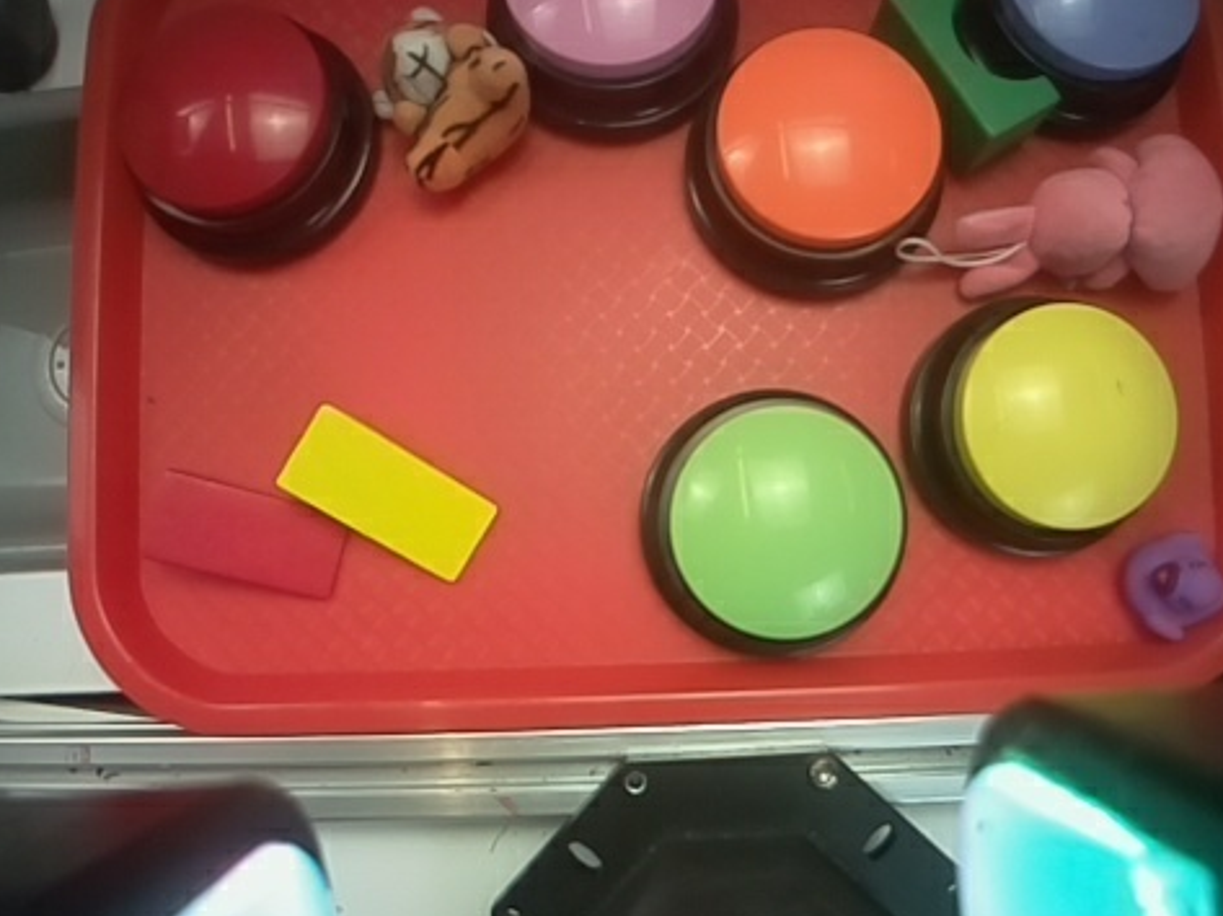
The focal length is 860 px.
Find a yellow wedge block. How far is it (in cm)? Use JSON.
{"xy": [350, 472], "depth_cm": 26.8}
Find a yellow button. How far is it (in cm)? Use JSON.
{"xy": [1069, 420], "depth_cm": 25.8}
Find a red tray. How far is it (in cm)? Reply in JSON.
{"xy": [528, 329], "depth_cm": 28.9}
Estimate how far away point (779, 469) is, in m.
0.254
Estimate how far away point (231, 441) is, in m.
0.286
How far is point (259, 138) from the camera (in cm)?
25.7
